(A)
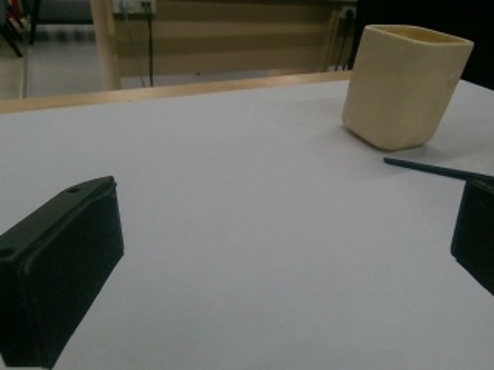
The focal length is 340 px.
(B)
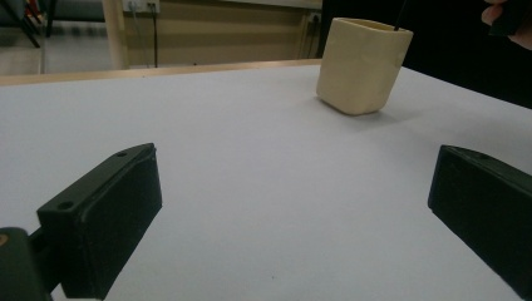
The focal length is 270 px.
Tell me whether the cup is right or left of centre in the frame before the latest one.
right
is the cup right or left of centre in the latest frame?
right
